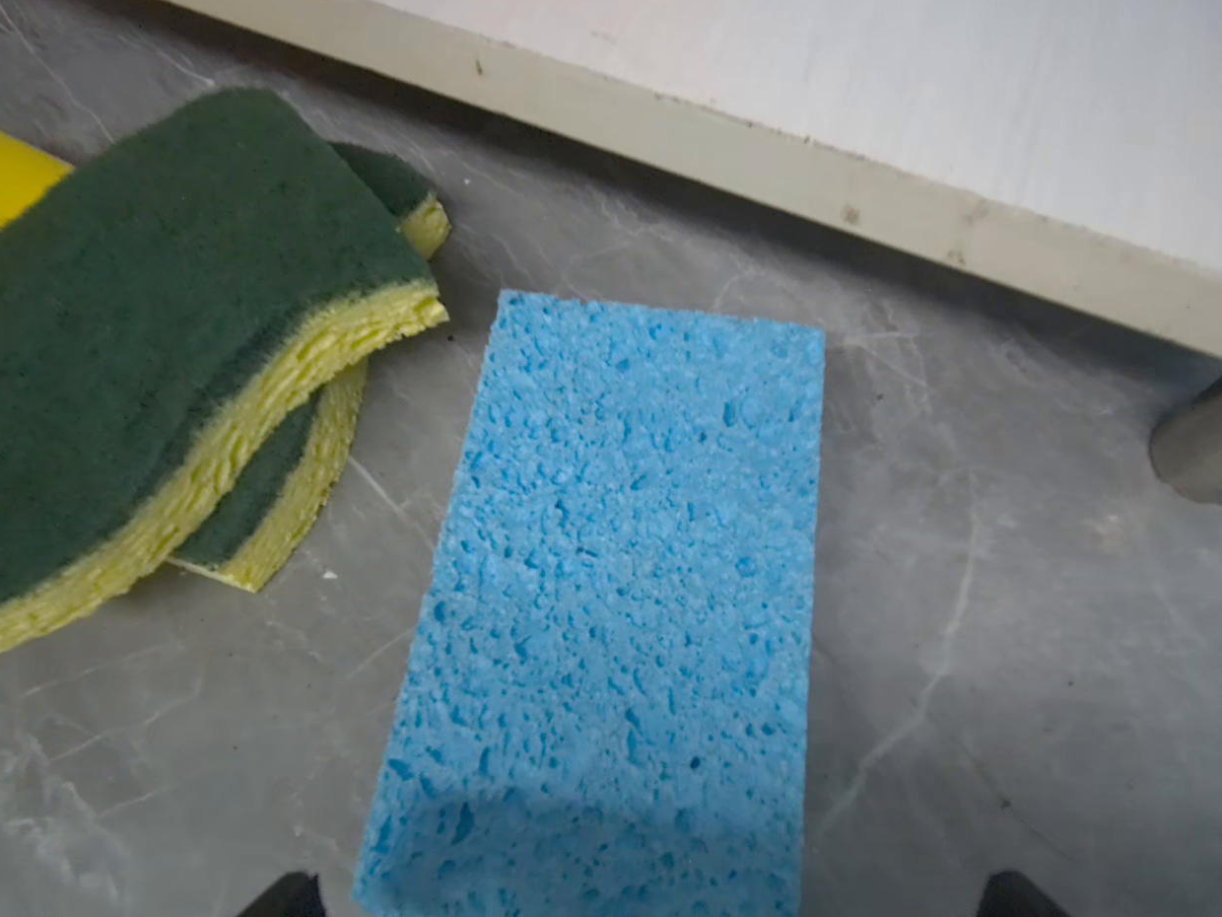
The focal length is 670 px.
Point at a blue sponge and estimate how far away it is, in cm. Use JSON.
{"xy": [616, 612], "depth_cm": 12.9}
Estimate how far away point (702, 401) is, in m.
0.146
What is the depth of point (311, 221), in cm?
13.7
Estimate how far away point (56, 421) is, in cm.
12.2
